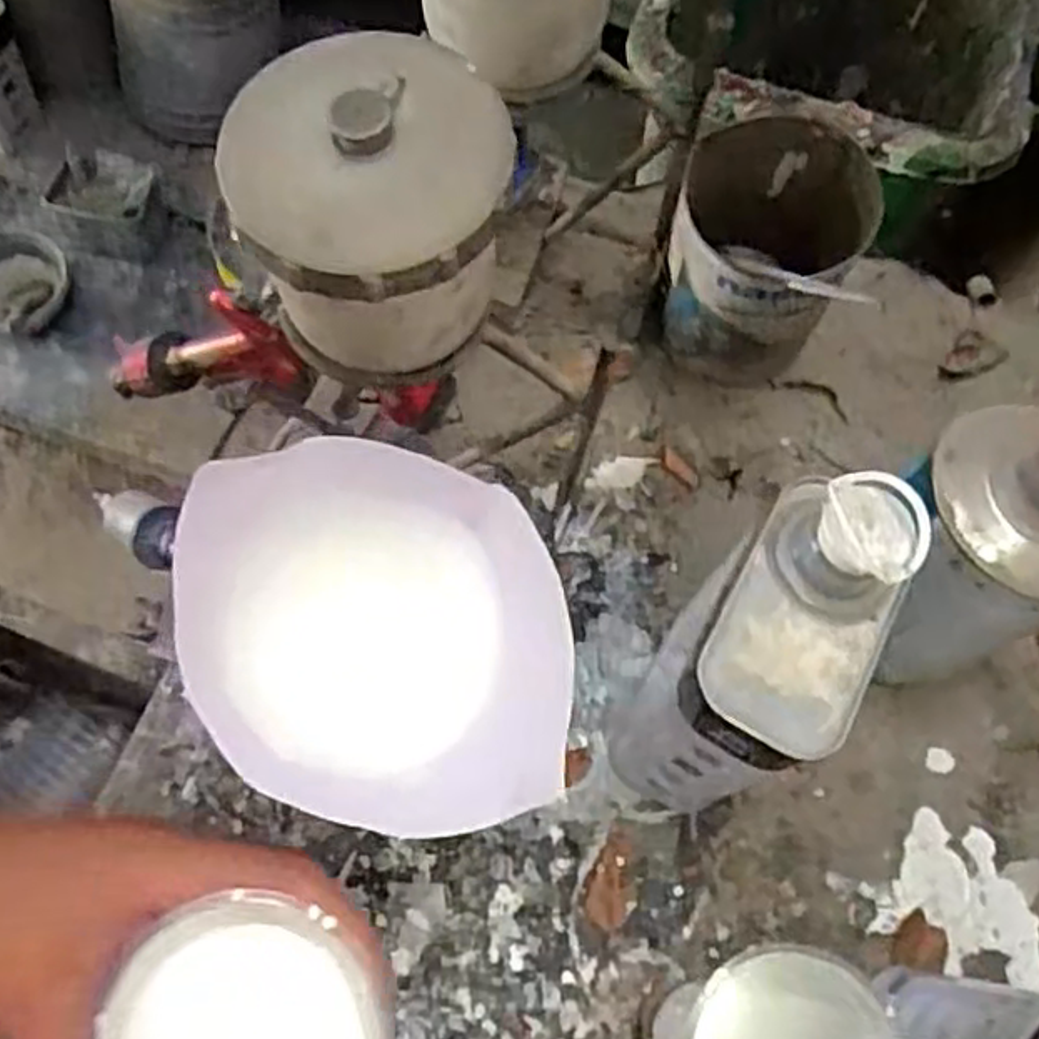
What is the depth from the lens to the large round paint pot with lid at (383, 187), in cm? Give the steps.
Edges: (365, 31), (365, 386)
Actual size parallel to the image plane ≈ 13.4 cm
Size in pixels = 386 - 31 = 355 px
Focal length ≈ 1030 px
Depth = focal length × actual size / size in pixels = 1030 × 13.4 / 355 = 38.9 cm
